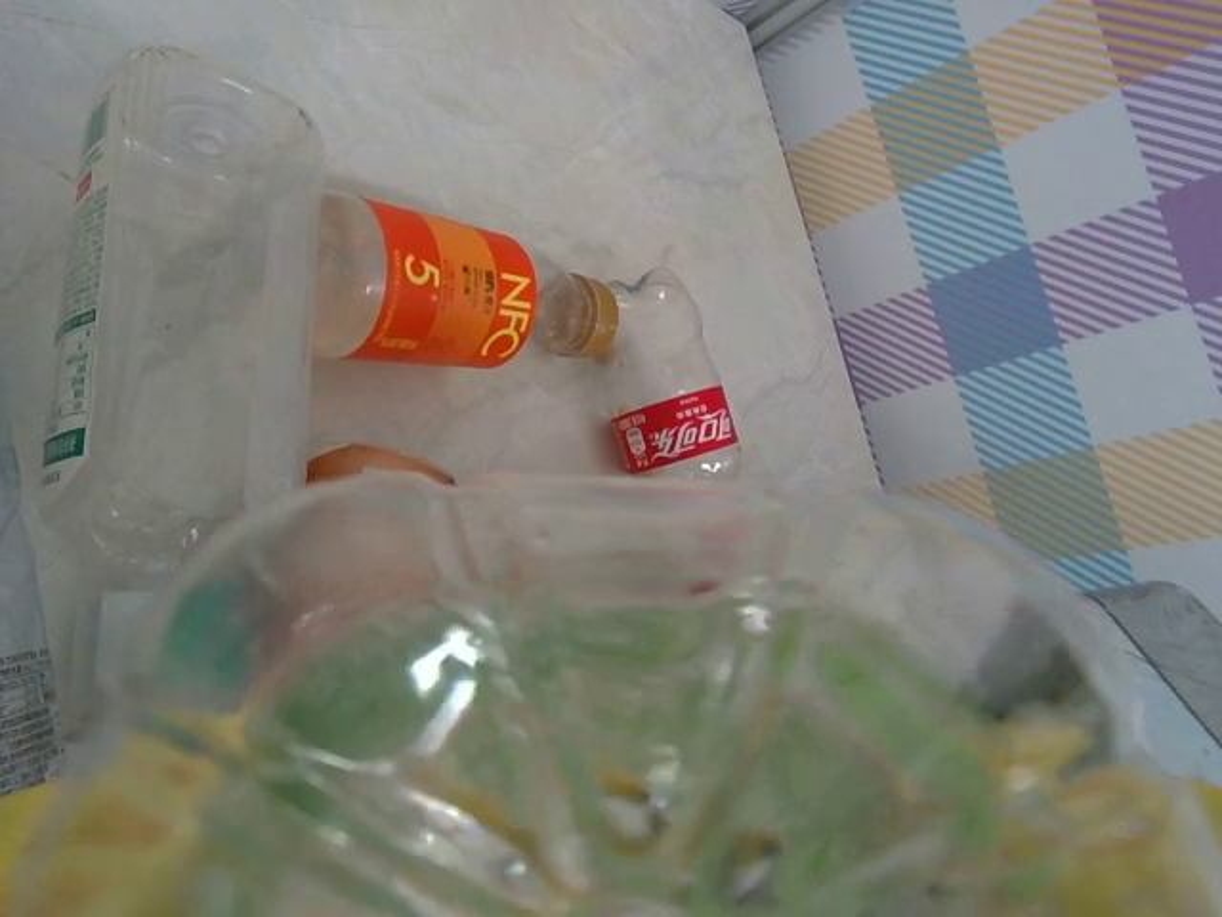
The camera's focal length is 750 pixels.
Operator: Suppose I rotate this shot 90° counterclockwise to make it portrait. Will the orange bottle at (430,287) sit lower or higher in the frame than the small red bottle at (673,430)? Return JSON.
Robot: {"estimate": "lower"}
Operator: When handing tools across in bottom-to-top image order, which of the orange bottle at (430,287) or the small red bottle at (673,430) passes over first? Return JSON.
Robot: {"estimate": "the small red bottle"}
Operator: Suppose the orange bottle at (430,287) is rotated so it points at the small red bottle at (673,430). Does it then point right or left in the camera's view? Return JSON.
Robot: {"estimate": "right"}
